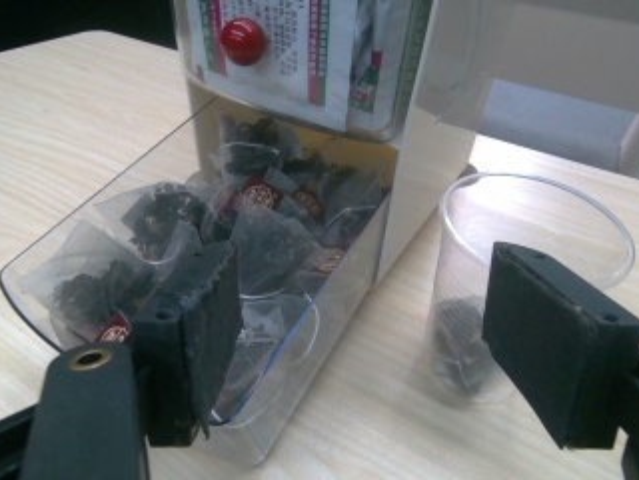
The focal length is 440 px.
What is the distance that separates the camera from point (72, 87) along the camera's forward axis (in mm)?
454

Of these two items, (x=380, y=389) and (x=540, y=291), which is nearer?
(x=540, y=291)

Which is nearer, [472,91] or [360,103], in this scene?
[360,103]

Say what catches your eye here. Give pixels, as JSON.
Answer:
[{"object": "clear plastic cup", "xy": [462, 293]}]

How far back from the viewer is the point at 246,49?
16.3 centimetres

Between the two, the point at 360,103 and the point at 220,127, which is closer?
the point at 360,103

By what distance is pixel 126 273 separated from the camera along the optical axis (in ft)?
0.620

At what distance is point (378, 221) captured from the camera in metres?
0.197

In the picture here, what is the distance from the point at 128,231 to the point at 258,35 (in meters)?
0.116

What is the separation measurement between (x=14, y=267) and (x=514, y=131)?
1875mm

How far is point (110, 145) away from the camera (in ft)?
1.212

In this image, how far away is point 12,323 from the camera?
22.9cm

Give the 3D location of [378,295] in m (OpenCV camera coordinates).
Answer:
(0.035, 0.032, 0.255)

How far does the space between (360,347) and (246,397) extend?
100mm

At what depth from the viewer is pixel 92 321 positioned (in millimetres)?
169

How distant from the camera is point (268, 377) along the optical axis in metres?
0.148

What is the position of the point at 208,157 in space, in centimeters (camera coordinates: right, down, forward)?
(-6.1, -4.5, 23.8)
